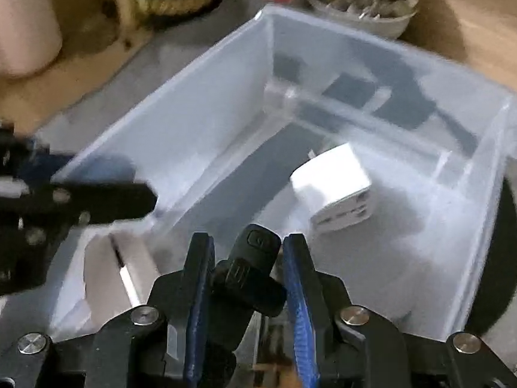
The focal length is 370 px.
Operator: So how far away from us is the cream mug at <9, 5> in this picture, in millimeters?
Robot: 281mm
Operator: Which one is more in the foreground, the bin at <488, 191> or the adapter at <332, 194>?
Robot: the bin
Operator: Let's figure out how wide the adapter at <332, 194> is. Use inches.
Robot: 1.4in
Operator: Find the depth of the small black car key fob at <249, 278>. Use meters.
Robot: 0.107m
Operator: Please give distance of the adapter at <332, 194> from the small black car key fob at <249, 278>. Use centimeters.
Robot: 8.0cm
